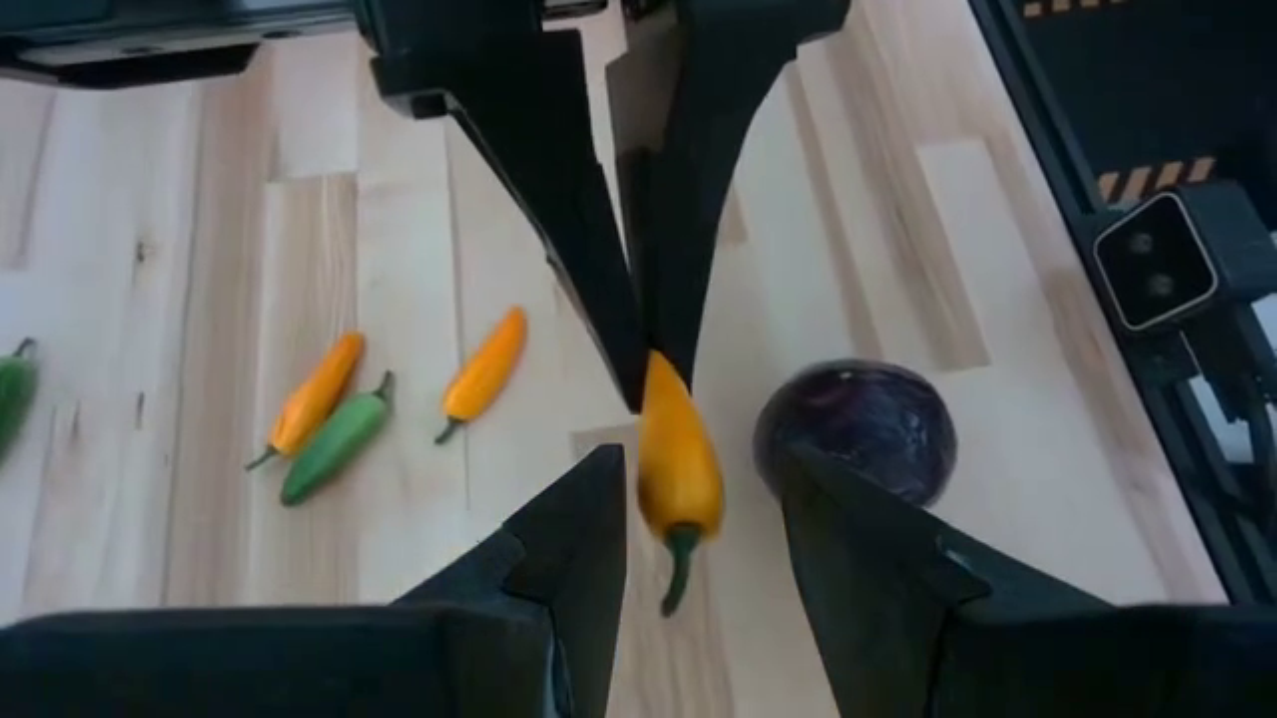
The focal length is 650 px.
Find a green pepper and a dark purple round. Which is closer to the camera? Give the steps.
Green pepper: pixel (362, 415), depth ≈ 25.7 cm
Dark purple round: pixel (858, 407), depth ≈ 20.8 cm
Depths: 20.8 < 25.7
Closer: dark purple round
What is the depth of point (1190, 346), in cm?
24.2
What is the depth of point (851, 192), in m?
0.297
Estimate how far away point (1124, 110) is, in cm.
30.7
